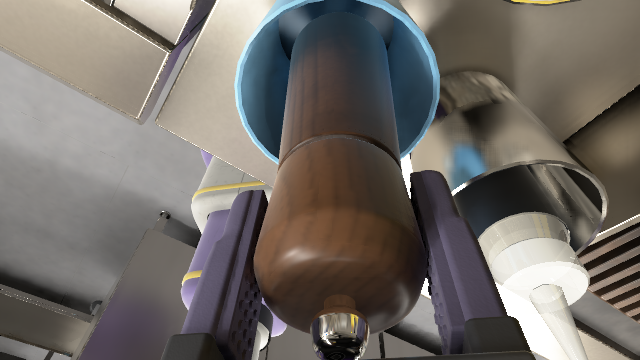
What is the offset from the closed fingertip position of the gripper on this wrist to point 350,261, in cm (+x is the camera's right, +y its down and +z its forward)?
(0.1, 1.2, -4.2)

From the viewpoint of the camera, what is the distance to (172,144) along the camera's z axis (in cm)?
143.0

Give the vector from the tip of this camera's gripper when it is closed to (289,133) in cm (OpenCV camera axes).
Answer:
(-1.7, -2.3, 0.7)

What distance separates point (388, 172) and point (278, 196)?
0.033 metres

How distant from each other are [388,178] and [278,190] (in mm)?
32

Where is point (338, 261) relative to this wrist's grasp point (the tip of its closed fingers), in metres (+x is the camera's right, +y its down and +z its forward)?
(-0.002, 0.012, -0.042)

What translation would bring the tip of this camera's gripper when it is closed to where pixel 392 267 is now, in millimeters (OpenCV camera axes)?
(11, 14, -40)

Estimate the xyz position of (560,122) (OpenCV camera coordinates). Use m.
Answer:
(0.204, -0.049, 0.324)

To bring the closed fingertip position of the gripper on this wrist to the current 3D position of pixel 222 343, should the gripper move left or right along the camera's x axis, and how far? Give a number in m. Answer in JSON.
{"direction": "left", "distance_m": 0.028}

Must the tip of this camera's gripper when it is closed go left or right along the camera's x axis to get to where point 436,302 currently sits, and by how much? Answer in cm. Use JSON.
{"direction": "right", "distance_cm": 2.1}

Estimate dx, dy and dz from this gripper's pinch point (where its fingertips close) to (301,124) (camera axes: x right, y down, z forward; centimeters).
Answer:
(-1.3, -2.6, 0.3)

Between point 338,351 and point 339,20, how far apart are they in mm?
164

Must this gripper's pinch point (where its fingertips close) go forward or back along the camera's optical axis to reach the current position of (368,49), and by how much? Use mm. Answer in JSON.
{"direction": "forward", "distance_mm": 48}

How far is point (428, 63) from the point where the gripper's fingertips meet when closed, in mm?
90

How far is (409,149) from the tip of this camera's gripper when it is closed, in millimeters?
87

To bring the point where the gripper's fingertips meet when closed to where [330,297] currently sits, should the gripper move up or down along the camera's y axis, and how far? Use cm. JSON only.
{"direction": "down", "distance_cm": 2.3}

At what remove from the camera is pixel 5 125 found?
1.401 meters

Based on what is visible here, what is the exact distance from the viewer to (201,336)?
83mm

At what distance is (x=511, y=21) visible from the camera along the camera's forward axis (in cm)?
27.6

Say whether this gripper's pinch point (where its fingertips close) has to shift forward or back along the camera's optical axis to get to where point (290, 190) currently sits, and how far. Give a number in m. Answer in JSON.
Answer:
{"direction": "back", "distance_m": 0.026}
